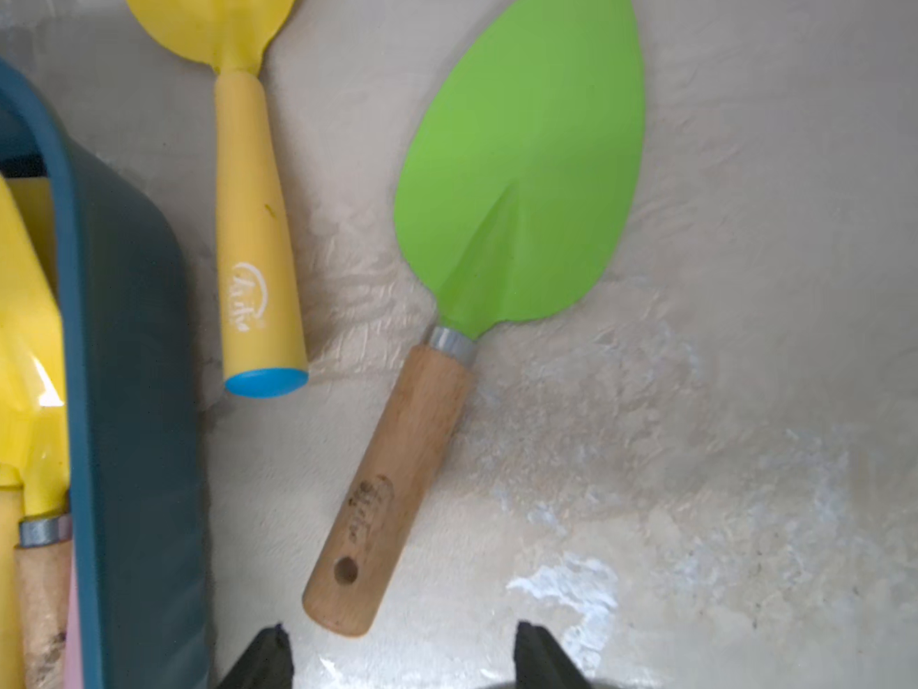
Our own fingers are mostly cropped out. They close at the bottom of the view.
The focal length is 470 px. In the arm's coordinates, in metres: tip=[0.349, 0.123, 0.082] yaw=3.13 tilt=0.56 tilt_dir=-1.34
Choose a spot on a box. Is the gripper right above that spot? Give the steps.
Box: pixel (143, 339)
Where the gripper would land: (432, 563)
Offset right in the image ≈ -0.082 m
Offset up in the image ≈ 0.067 m
Image right, in the arm's axes = (cos(yaw), sin(yaw)) = (cos(3.13), sin(3.13)) = (-1.000, 0.012)
Image up, in the arm's axes = (-sin(yaw), cos(yaw)) = (-0.012, -1.000)
Move = offset right × image right + offset up × image up = -0.082 × (-1.000, 0.012) + 0.067 × (-0.012, -1.000) = (0.081, -0.068) m
Goal = tip + move = (0.349, 0.123) + (0.081, -0.068) = (0.430, 0.055) m
Length of the move = √(0.081² + (-0.068)²) = 0.106 m
Lined up (within 0.02 m)? 0.106 ≥ 0.02, so no
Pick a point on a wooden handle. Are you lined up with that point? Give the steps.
Wooden handle: pixel (391, 484)
Where the gripper would land: (432, 563)
Offset right in the image ≈ -0.009 m
Offset up in the image ≈ 0.028 m
Image right, in the arm's axes = (cos(yaw), sin(yaw)) = (cos(3.13), sin(3.13)) = (-1.000, 0.012)
Image up, in the arm's axes = (-sin(yaw), cos(yaw)) = (-0.012, -1.000)
Move = offset right × image right + offset up × image up = -0.009 × (-1.000, 0.012) + 0.028 × (-0.012, -1.000) = (0.009, -0.028) m
Goal = tip + move = (0.349, 0.123) + (0.009, -0.028) = (0.358, 0.095) m
Length of the move = √(0.009² + (-0.028)²) = 0.029 m
Lined up (within 0.02 m)? 0.029 ≥ 0.02, so no
